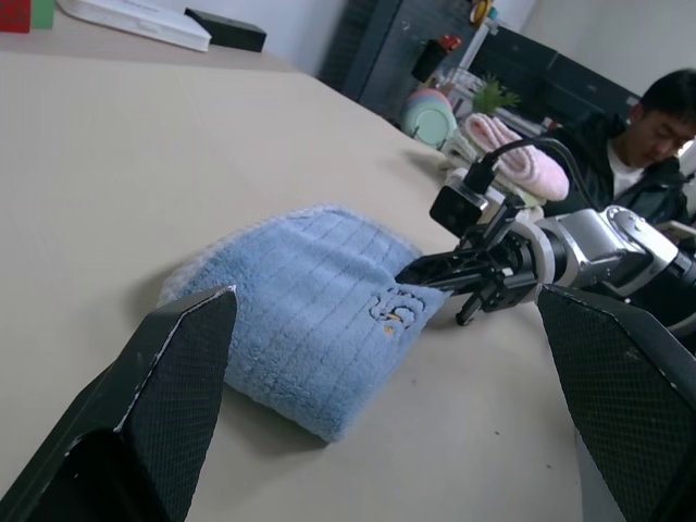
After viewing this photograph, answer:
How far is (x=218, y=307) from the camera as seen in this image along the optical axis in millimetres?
92

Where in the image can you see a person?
(647,135)

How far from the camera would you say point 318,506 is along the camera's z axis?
178 mm

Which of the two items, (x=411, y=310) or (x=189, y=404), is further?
(x=411, y=310)

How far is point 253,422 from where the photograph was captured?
197 mm

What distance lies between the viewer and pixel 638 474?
0.067m

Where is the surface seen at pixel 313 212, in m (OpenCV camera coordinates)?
(-0.023, -0.035, 0.305)

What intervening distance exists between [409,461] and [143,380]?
18.9 cm

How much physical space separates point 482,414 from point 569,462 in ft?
0.214

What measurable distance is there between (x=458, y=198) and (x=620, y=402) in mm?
305

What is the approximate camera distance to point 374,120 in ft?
2.635

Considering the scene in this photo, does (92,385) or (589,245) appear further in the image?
(589,245)

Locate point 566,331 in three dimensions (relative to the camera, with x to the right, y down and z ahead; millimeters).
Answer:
(46, 15, 90)

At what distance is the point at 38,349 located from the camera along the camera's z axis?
0.180 m

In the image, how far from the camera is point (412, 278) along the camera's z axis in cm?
29.2

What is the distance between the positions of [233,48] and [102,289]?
27.74 inches

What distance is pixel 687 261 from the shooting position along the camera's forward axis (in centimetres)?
33.9

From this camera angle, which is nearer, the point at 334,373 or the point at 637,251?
the point at 334,373
